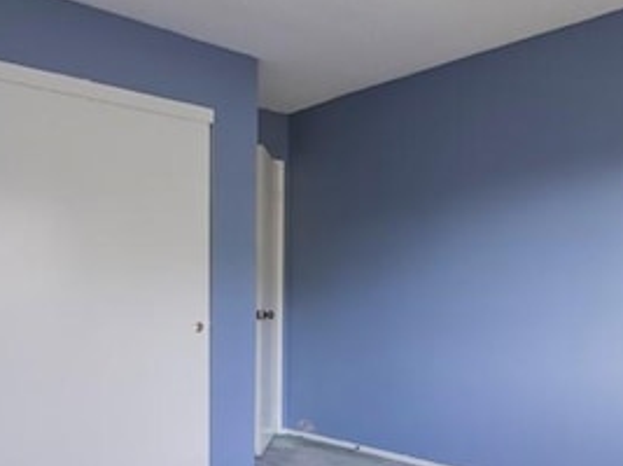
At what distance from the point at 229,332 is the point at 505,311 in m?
1.60

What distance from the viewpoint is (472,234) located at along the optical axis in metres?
4.04

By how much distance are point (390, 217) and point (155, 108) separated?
70.5 inches

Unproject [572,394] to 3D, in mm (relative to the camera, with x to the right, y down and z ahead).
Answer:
(1366, 879, 3534)

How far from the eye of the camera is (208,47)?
3782 mm

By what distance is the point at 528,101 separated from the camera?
3871 millimetres

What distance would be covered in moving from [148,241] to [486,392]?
215cm

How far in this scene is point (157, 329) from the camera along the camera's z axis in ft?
11.1

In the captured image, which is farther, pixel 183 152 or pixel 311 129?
pixel 311 129

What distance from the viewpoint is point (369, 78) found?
4489mm

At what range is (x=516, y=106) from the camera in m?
3.92

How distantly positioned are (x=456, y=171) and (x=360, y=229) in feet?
2.67

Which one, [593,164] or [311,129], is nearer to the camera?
[593,164]

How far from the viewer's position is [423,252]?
4273mm

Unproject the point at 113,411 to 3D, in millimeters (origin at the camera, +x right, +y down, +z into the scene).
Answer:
(-1021, 918, 3156)

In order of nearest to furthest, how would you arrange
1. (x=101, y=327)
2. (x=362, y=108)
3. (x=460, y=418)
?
(x=101, y=327), (x=460, y=418), (x=362, y=108)

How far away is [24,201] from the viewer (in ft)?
9.59

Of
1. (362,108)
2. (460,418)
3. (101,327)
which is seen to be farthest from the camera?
(362,108)

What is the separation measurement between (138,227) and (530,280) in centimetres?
219

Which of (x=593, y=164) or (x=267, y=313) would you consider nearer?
(x=593, y=164)

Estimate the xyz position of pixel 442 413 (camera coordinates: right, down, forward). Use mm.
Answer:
(794, 1143, 4052)

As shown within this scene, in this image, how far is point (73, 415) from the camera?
2998mm

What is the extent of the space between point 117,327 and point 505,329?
219 centimetres
